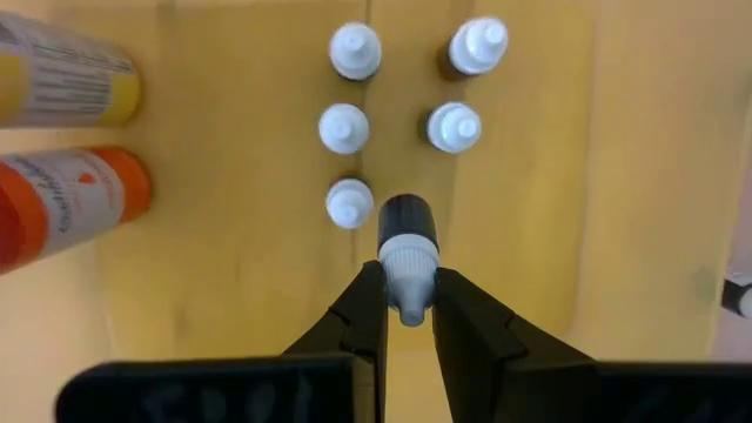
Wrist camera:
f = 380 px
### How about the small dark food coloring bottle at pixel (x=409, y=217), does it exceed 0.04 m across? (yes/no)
No.

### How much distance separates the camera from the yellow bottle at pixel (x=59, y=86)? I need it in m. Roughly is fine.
0.12

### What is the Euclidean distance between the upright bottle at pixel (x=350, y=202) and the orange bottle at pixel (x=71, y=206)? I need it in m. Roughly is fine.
0.09

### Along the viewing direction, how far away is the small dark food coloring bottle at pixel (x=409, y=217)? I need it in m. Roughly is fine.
0.12

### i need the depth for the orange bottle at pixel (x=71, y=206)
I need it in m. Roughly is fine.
0.12

